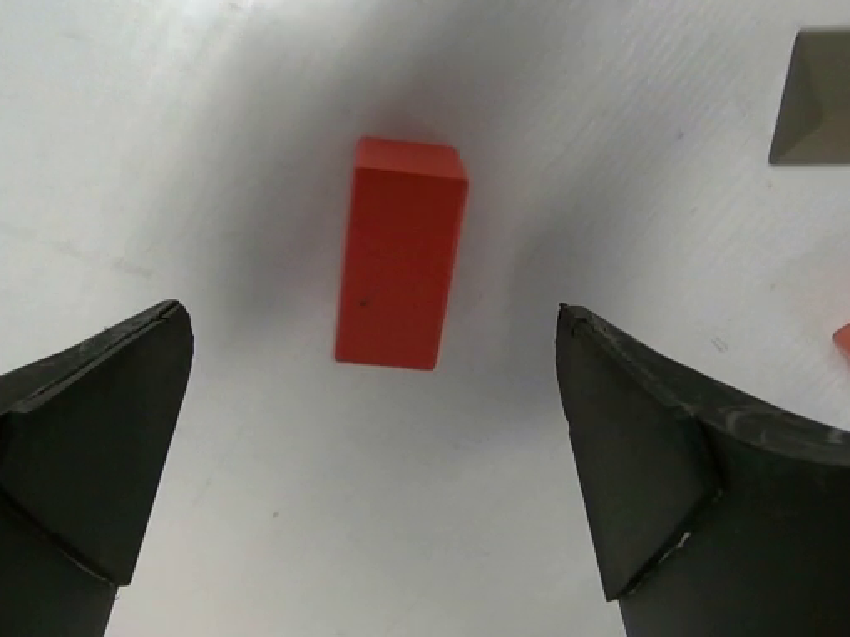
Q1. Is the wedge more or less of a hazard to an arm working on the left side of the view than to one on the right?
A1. less

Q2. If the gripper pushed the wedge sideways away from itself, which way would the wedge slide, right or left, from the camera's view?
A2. right

